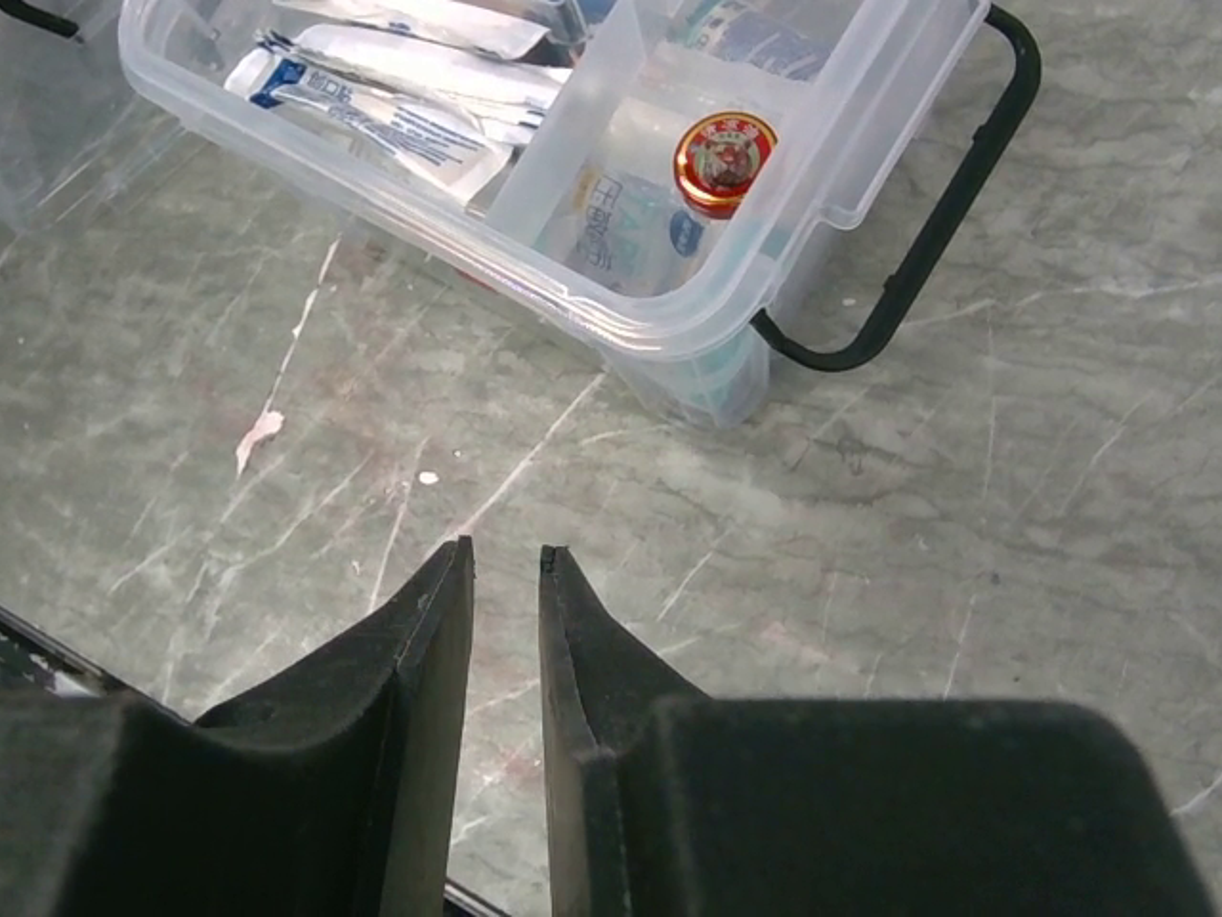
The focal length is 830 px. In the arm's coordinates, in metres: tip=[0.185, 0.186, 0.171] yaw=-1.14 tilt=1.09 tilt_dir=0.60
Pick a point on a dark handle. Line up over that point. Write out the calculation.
Dark handle: pixel (993, 134)
Going straight down, the gripper lands at: (659, 586)
Offset right in the image ≈ 0.108 m
Offset up in the image ≈ 0.117 m
Image right, in the arm's axes = (cos(yaw), sin(yaw)) = (cos(-1.14), sin(-1.14)) = (0.418, -0.909)
Image up, in the arm's axes = (-sin(yaw), cos(yaw)) = (0.909, 0.418)
Move = offset right * image right + offset up * image up = 0.108 * (0.418, -0.909) + 0.117 * (0.909, 0.418) = (0.151, -0.049) m
Target = tip + move = (0.185, 0.186) + (0.151, -0.049) = (0.336, 0.137) m
Length of the move = sqrt(0.151^2 + (-0.049)^2) = 0.159 m
Lined up before the move (within 0.02 m)? 0.159 >= 0.02, so no
